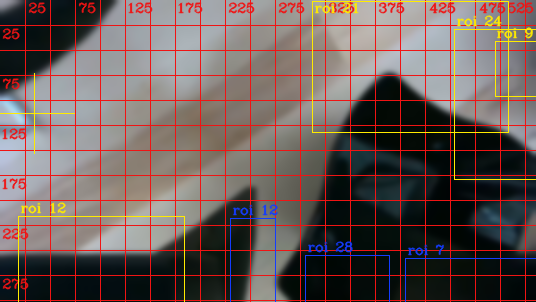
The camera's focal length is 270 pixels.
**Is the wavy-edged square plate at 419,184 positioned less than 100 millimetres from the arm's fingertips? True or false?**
true

